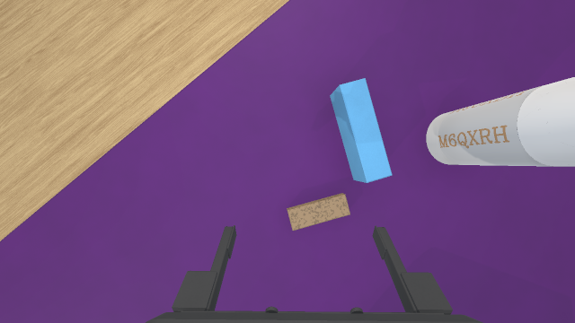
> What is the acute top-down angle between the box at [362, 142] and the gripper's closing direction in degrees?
about 74 deg
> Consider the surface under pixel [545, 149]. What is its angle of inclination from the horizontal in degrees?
about 90 deg
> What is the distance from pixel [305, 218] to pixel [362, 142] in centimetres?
about 8 centimetres
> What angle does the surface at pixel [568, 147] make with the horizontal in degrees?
about 67 deg
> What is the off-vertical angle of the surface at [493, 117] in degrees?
about 0 deg
